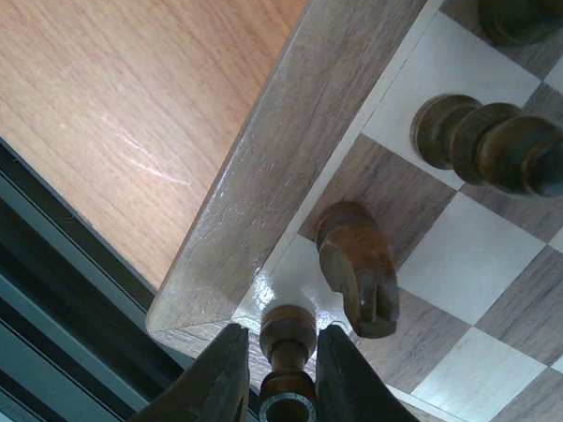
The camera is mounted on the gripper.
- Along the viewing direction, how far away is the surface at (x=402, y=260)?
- 10.0cm
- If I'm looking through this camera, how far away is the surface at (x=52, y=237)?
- 15.0cm
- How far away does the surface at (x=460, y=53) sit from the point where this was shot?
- 8.2cm
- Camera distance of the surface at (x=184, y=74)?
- 10.8cm
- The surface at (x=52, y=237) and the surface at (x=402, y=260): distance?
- 13.7cm
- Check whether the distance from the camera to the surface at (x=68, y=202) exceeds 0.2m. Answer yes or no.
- no
